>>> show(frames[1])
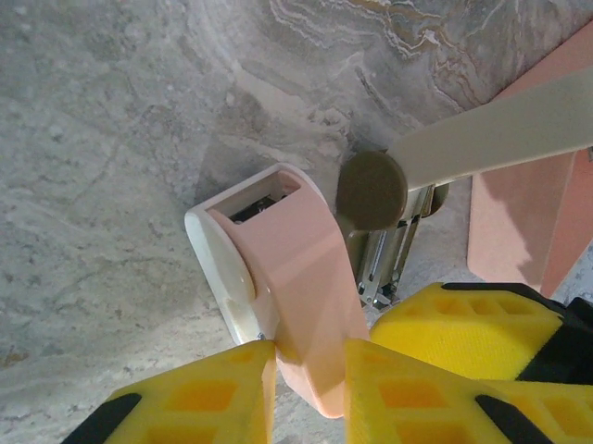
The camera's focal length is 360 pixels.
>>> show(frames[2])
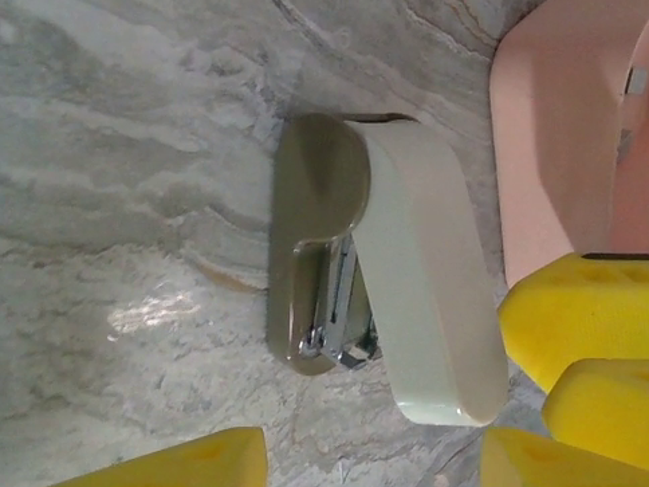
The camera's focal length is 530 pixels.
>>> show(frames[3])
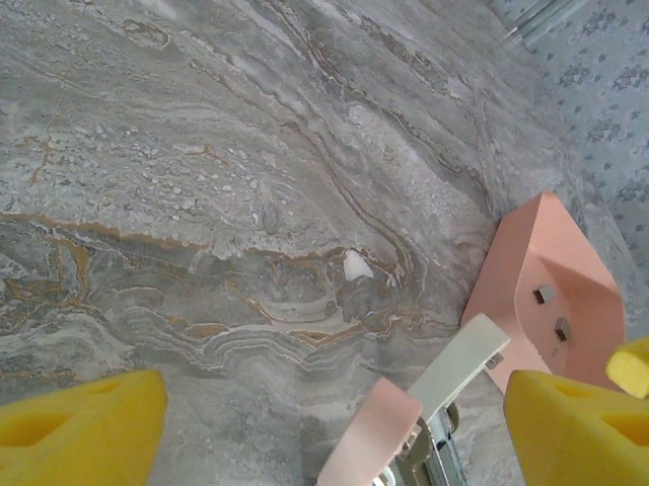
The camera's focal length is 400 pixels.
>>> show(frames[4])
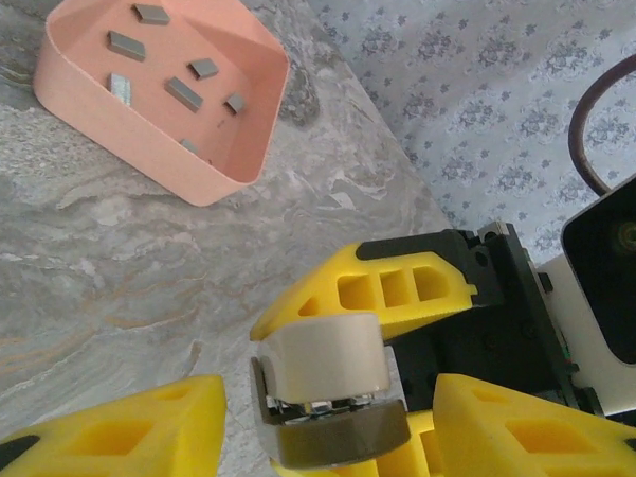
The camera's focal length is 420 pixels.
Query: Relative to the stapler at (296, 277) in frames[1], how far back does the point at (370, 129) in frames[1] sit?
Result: Approximately 4.8 cm.
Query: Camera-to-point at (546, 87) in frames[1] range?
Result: 7.6 cm from the camera.
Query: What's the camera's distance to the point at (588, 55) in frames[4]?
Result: Depth: 51.2 cm.
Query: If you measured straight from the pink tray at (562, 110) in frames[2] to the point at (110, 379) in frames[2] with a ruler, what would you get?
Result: approx 13.5 cm
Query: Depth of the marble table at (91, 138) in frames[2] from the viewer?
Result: Roughly 8.8 cm.
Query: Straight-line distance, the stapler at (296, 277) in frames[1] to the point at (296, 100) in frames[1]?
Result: 5.2 cm
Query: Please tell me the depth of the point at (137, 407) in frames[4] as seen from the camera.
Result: Its depth is about 7.3 cm.
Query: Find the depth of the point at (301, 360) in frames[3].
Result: I'd say 18.0 cm.
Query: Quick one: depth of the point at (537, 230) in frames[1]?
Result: I'd say 16.9 cm.
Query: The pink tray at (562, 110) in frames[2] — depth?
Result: The depth is 14.8 cm.
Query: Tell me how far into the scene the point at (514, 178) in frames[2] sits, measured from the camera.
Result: I'd estimate 18.0 cm.
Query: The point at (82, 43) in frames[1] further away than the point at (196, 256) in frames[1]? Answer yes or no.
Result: no
